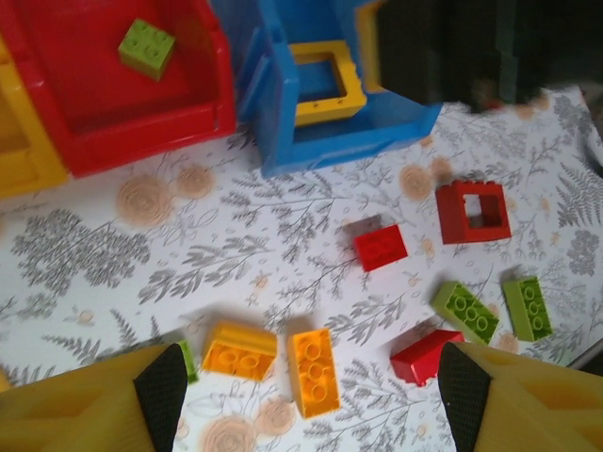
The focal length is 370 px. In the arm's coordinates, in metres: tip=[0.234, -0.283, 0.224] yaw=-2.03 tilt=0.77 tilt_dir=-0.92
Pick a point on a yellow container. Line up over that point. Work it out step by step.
Yellow container: at (30, 162)
Going straight down, the gripper lands at: (205, 327)
Gap right in the picture ~ -0.115 m
Gap up in the picture ~ 0.102 m
Picture right, in the arm's axes = (cos(yaw), sin(yaw)) = (cos(-2.03), sin(-2.03)) = (-0.443, -0.896)
Picture up, in the arm's axes = (-sin(yaw), cos(yaw)) = (0.896, -0.443)
Move = gap right * picture right + gap up * picture up = -0.115 * (-0.443, -0.896) + 0.102 * (0.896, -0.443) = (0.142, 0.058) m
Goal = tip + move = (0.234, -0.283) + (0.142, 0.058) = (0.376, -0.225) m
Distance to move = sqrt(0.142**2 + 0.058**2) = 0.153 m
Lined up already (within 0.02 m)? 0.153 >= 0.02, so no
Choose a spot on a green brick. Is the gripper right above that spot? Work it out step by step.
Green brick: at (145, 49)
Going straight down, the gripper lands at: (205, 327)
Gap right in the picture ~ -0.059 m
Gap up in the picture ~ 0.211 m
Picture right, in the arm's axes = (cos(yaw), sin(yaw)) = (cos(-2.03), sin(-2.03)) = (-0.443, -0.896)
Picture up, in the arm's axes = (-sin(yaw), cos(yaw)) = (0.896, -0.443)
Move = gap right * picture right + gap up * picture up = -0.059 * (-0.443, -0.896) + 0.211 * (0.896, -0.443) = (0.215, -0.041) m
Goal = tip + move = (0.234, -0.283) + (0.215, -0.041) = (0.449, -0.324) m
Distance to move = sqrt(0.215**2 + (-0.041)**2) = 0.219 m
Lined up (within 0.02 m)? 0.219 >= 0.02, so no
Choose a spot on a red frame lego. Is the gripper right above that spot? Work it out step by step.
Red frame lego: at (457, 231)
Going straight down, the gripper lands at: (205, 327)
Gap right in the picture ~ 0.237 m
Gap up in the picture ~ 0.086 m
Picture right, in the arm's axes = (cos(yaw), sin(yaw)) = (cos(-2.03), sin(-2.03)) = (-0.443, -0.896)
Picture up, in the arm's axes = (-sin(yaw), cos(yaw)) = (0.896, -0.443)
Move = gap right * picture right + gap up * picture up = 0.237 * (-0.443, -0.896) + 0.086 * (0.896, -0.443) = (-0.028, -0.250) m
Goal = tip + move = (0.234, -0.283) + (-0.028, -0.250) = (0.206, -0.533) m
Distance to move = sqrt((-0.028)**2 + (-0.250)**2) = 0.252 m
Lined up (within 0.02 m)? 0.252 >= 0.02, so no
